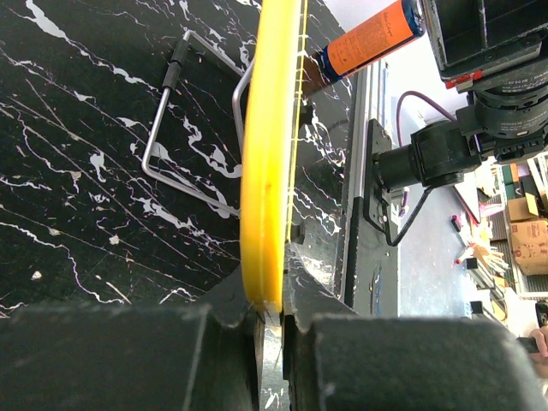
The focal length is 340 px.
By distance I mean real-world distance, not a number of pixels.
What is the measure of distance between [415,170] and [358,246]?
14.2cm

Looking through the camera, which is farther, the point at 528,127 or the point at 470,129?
the point at 470,129

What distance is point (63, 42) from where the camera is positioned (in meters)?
0.231

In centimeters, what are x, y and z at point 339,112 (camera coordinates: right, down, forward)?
(9.8, -14.7, 51.0)

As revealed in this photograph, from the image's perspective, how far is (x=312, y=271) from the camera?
10.6cm

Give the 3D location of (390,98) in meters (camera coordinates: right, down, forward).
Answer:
(0.233, -0.223, 0.674)

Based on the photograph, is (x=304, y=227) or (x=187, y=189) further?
(x=304, y=227)

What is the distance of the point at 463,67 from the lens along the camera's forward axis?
0.195 metres

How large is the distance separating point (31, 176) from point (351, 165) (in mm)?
403

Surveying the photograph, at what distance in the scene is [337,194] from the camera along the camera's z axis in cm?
45.4

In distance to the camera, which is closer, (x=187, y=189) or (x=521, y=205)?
(x=187, y=189)

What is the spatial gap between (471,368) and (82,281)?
0.749 ft

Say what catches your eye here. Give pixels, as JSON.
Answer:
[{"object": "bent wire", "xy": [197, 111]}]

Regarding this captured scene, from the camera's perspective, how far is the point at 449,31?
18.6 centimetres

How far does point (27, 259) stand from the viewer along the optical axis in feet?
0.626

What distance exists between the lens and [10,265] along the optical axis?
18.4 centimetres

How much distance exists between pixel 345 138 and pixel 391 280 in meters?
0.228

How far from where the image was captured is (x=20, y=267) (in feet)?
0.614
